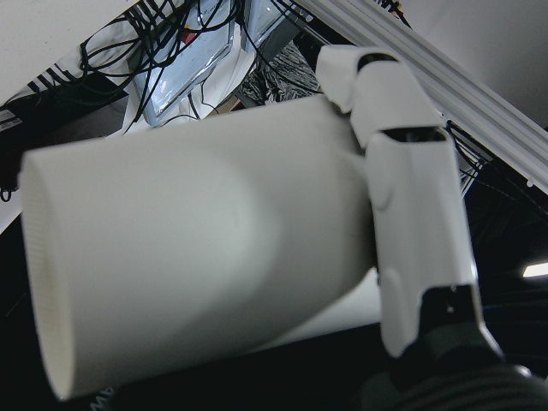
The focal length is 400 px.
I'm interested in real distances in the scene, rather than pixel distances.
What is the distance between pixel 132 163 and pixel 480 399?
0.335 feet

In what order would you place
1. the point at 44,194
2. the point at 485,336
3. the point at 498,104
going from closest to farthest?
the point at 485,336
the point at 44,194
the point at 498,104

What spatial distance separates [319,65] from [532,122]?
1.770 ft

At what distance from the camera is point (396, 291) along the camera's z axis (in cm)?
9.5

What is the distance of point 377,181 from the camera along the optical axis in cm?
10.2

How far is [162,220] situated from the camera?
10.3cm

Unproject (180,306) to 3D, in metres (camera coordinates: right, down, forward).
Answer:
(-0.025, 0.026, 0.105)

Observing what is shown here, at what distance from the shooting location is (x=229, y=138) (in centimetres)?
11.9

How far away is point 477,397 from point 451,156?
0.055m

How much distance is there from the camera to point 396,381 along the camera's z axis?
0.313 feet

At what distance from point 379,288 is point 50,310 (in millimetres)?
95

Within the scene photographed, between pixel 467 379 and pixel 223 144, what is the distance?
0.085 meters

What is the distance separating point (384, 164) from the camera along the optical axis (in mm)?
99

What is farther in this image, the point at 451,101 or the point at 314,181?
the point at 451,101

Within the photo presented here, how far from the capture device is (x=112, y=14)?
1.569 feet

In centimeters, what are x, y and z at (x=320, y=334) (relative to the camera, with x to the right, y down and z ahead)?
(1.5, 4.1, 12.8)

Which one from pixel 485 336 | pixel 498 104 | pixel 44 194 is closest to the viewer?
pixel 485 336

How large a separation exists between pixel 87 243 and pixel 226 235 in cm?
3.5

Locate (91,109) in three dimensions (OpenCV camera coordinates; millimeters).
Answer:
(-278, -150, 598)

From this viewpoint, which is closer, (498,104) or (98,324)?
(98,324)

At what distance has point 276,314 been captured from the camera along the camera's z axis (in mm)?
114

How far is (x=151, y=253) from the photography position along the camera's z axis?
10.2 cm
